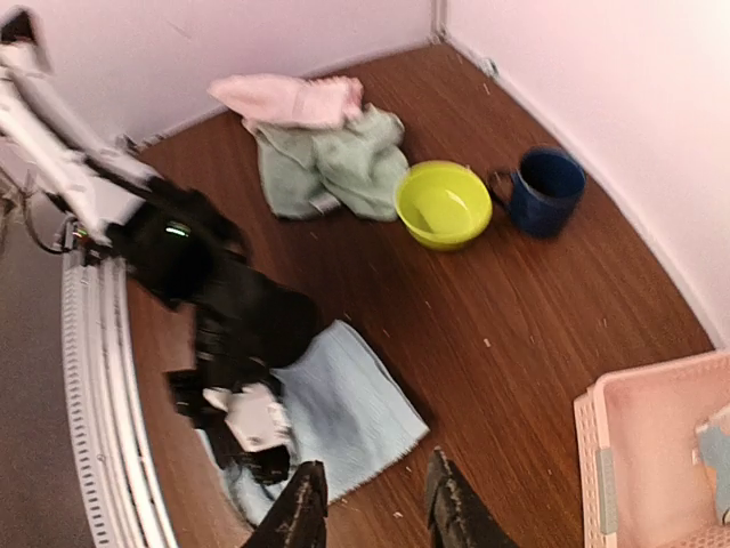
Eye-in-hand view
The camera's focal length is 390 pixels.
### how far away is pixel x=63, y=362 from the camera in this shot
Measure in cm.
Maybe 42.8 cm.

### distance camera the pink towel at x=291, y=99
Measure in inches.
21.4 in.

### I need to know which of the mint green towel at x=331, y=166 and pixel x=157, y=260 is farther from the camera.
My answer is the mint green towel at x=331, y=166.

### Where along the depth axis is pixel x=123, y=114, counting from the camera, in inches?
Around 24.8 in.

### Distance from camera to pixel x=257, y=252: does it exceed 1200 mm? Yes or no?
No

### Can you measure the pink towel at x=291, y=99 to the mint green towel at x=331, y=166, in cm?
I get 14.9 cm.

